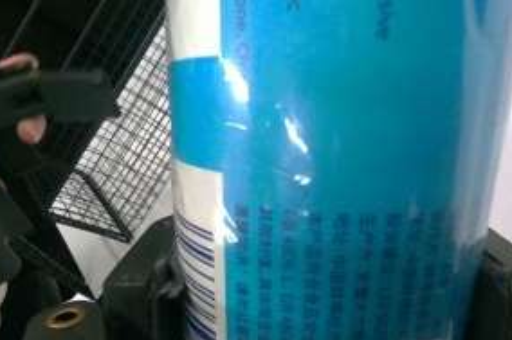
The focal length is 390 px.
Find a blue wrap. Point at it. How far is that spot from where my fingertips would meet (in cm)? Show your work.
Where the fingertips would meet: at (309, 238), depth ≈ 11.2 cm
Blue wrap: at (348, 180), depth ≈ 5.4 cm
Ahead = object depth - fingertip depth = 5.4 - 11.2 = -5.8 cm
Right of the fingertips ≈ 0.1 cm
Down from the fingertips ≈ -1.1 cm
Straight-line distance = √(ahead² + right² + down²) = √((-5.8)² + 0.1² + (-1.1)²) = 5.9 cm
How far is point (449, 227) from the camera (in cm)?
6.0
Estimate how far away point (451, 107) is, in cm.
5.4
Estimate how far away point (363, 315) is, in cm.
6.0
